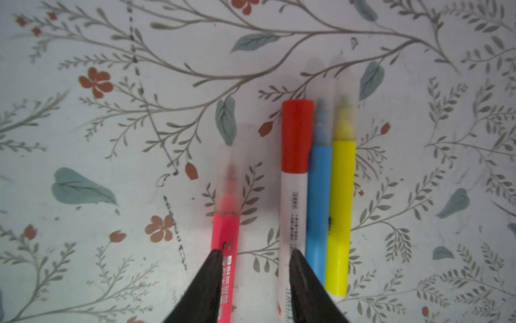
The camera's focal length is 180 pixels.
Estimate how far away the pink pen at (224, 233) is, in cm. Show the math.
Real span ≈ 1.5 cm
Opposite edges: (212, 233), (238, 235)
Span in pixels = √((238 - 212)² + (235 - 233)²) = 26 px
Depth = focal length × real span / span in pixels = 180 × 1.5 / 26 = 10.4 cm
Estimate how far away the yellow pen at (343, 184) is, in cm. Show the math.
Real span ≈ 1.3 cm
Opposite edges: (330, 184), (353, 185)
Span in pixels = √((353 - 330)² + (185 - 184)²) = 23 px
Depth = focal length × real span / span in pixels = 180 × 1.3 / 23 = 10.2 cm
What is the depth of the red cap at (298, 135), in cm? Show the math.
Real span ≈ 1.7 cm
Opposite edges: (282, 135), (311, 136)
Span in pixels = √((311 - 282)² + (136 - 135)²) = 29 px
Depth = focal length × real span / span in pixels = 180 × 1.7 / 29 = 10.6 cm
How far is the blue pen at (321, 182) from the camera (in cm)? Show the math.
Real span ≈ 1.4 cm
Opposite edges: (307, 182), (330, 183)
Span in pixels = √((330 - 307)² + (183 - 182)²) = 23 px
Depth = focal length × real span / span in pixels = 180 × 1.4 / 23 = 11.0 cm
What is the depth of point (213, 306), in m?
0.08
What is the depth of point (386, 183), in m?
0.13
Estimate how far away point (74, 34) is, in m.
0.09
